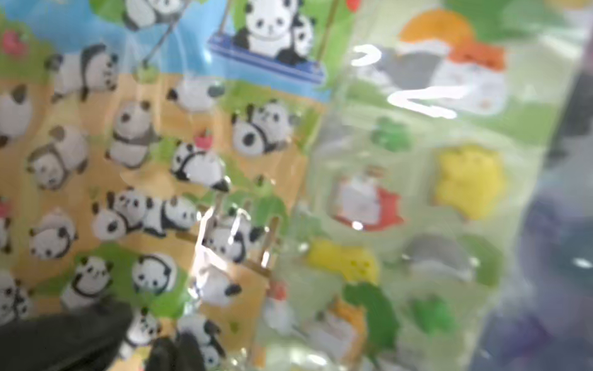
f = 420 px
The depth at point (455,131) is 0.093 m.
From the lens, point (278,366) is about 0.107 m away.
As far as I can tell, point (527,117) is 0.090 m from the camera.
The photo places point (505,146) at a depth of 0.092 m.
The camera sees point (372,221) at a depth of 0.099 m.
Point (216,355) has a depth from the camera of 0.106 m.
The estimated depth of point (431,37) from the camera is 0.089 m.
